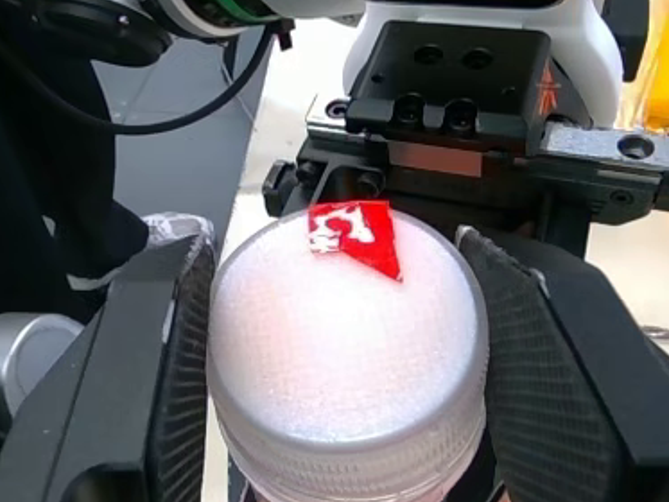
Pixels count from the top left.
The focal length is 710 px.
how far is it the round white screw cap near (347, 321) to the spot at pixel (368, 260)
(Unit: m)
My estimate is 0.008 meters.

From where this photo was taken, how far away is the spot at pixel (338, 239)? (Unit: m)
Depth: 0.092 meters.

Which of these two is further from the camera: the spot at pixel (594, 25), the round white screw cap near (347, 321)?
It's the spot at pixel (594, 25).

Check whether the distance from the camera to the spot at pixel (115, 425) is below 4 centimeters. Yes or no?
No.

